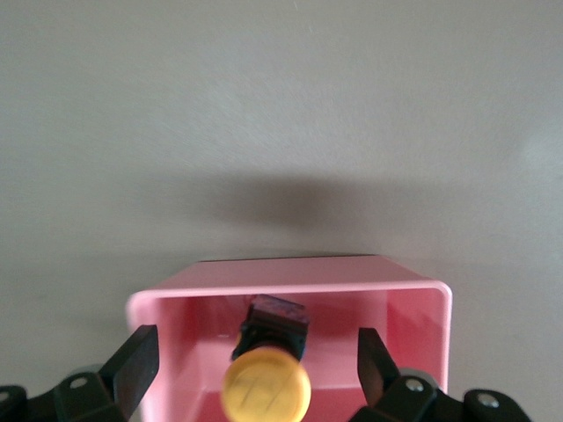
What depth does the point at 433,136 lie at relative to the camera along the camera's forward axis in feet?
0.710

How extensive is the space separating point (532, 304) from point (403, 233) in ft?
0.348

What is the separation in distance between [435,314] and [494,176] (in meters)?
0.109

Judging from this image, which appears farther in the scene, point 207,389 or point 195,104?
point 207,389

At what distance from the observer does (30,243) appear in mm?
224

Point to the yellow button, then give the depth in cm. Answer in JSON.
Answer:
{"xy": [266, 386], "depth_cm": 14.5}

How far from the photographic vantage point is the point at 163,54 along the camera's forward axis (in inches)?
8.21

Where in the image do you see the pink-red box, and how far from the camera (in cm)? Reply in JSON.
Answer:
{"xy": [290, 286], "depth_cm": 15.8}

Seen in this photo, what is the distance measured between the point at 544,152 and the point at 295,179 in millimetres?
162

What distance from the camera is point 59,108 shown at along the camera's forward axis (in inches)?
8.37

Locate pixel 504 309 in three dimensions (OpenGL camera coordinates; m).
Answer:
(0.153, -0.068, -0.233)

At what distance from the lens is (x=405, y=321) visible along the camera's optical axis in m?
0.202

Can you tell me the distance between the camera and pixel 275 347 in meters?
0.160

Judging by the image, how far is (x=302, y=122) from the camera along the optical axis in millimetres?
215

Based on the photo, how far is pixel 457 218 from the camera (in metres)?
0.224

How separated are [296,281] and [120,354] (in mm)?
81

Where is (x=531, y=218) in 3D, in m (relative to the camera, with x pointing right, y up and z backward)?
(0.165, -0.004, -0.224)

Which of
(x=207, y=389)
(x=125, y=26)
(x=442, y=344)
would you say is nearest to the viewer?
(x=442, y=344)

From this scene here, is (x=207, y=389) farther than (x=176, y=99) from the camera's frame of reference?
Yes
